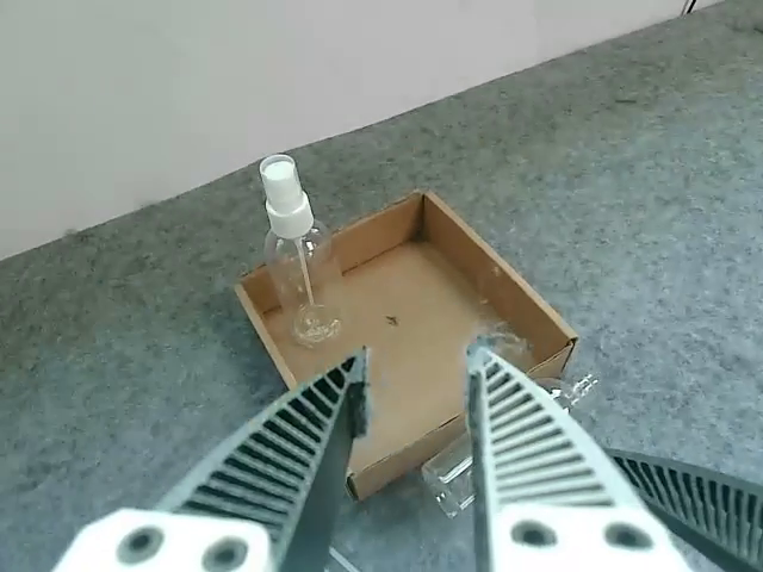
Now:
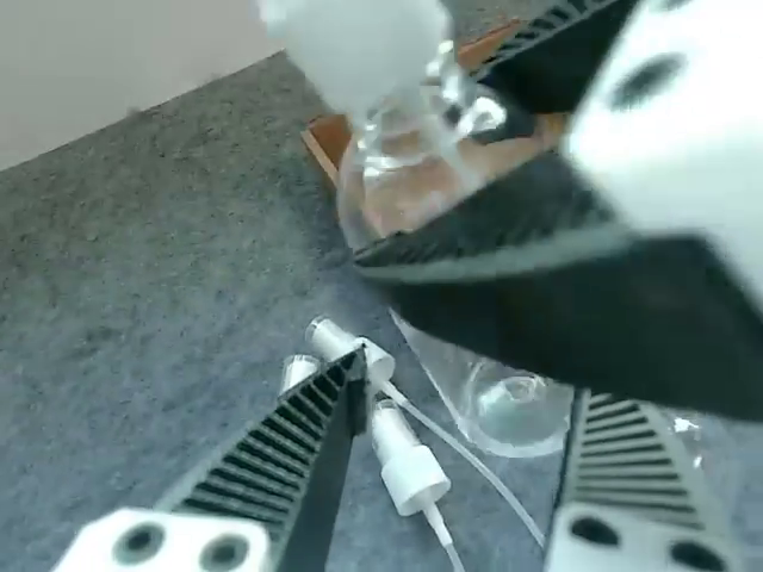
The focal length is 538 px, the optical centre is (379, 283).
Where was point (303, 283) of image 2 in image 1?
[232, 418]
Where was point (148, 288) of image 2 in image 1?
[87, 422]
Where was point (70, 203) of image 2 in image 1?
[7, 327]
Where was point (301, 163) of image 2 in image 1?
[231, 298]
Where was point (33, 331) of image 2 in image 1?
out of view
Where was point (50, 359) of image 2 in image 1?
out of view
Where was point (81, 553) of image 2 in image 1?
on the gripper
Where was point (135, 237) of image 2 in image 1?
[73, 367]
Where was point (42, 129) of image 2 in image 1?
out of view
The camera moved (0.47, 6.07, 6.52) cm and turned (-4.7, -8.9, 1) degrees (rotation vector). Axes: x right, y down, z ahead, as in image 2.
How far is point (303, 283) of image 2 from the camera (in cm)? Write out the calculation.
Match in image 1: (232, 418)
Lens distortion: small
Without the rotation = (232, 418) rotated by (4.7, 8.9, -1) degrees = (322, 370)
Shift in y = 370 − 283 = 87 px
Pixels from centre = 370 − 283 = 87 px
Depth = (focal length × move down − pixels from centre × move ahead) ÷ shift = (538 × 6.07 − 87 × 6.52) ÷ 87 = (3265.66 − 567.24) ÷ 87 = 2698.42 ÷ 87 = 31.0 cm
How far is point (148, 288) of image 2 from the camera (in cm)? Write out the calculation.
Match in image 1: (87, 422)
Lens distortion: small
Without the rotation = (87, 422) rotated by (4.7, 8.9, -1) degrees = (193, 372)
Shift in y = 372 − 288 = 84 px
Pixels from centre = 372 − 283 = 89 px
Depth = (focal length × move down − pixels from centre × move ahead) ÷ shift = (538 × 6.07 − 89 × 6.52) ÷ 84 = (3265.66 − 580.28) ÷ 84 = 2685.38 ÷ 84 = 32.0 cm
